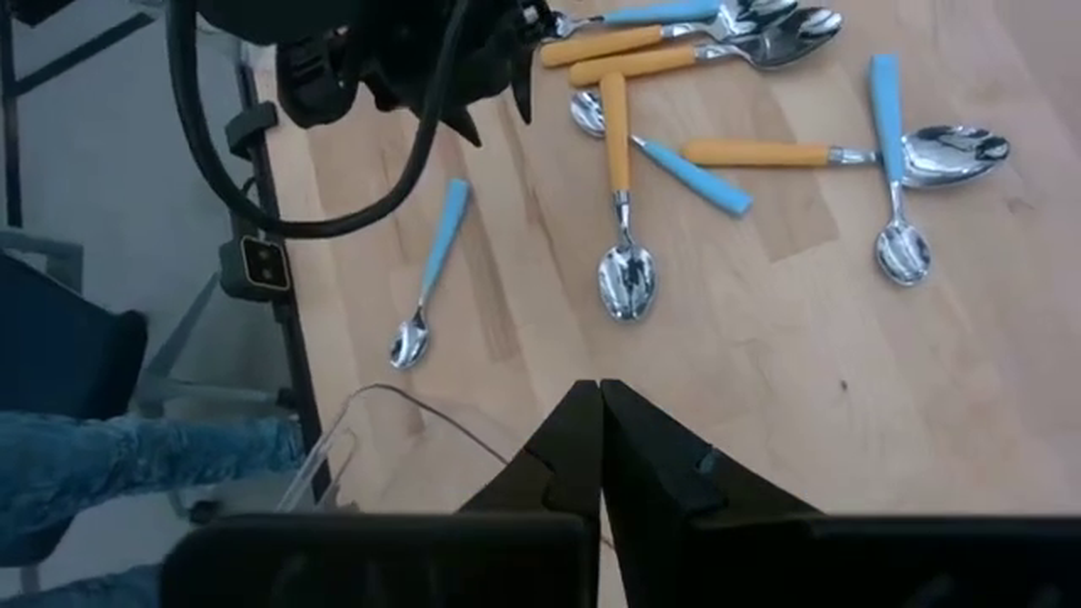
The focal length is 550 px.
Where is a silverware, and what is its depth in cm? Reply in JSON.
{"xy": [411, 343], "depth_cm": 42.9}
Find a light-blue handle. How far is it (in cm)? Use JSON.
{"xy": [703, 183], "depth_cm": 38.4}
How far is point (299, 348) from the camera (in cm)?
47.2
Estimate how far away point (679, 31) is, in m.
0.41
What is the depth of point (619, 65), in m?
0.41
